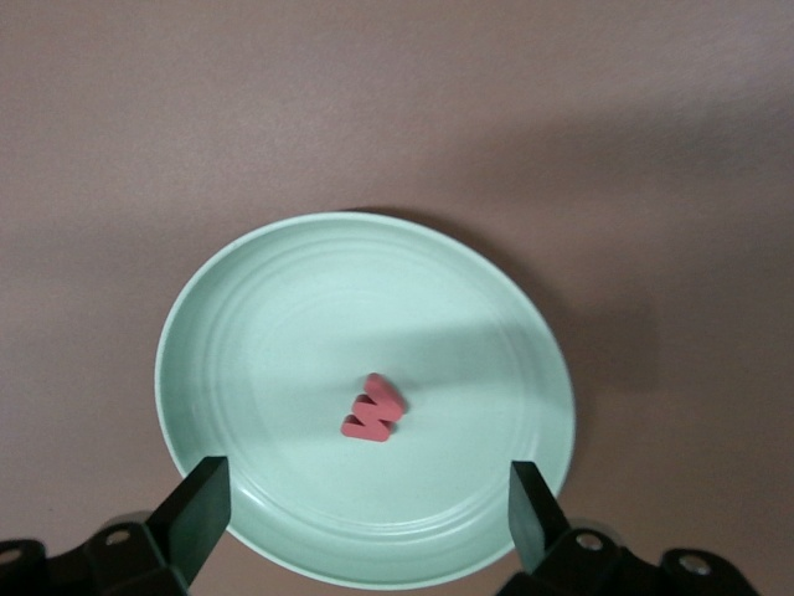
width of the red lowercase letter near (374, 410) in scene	2 cm.
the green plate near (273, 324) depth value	24 cm.
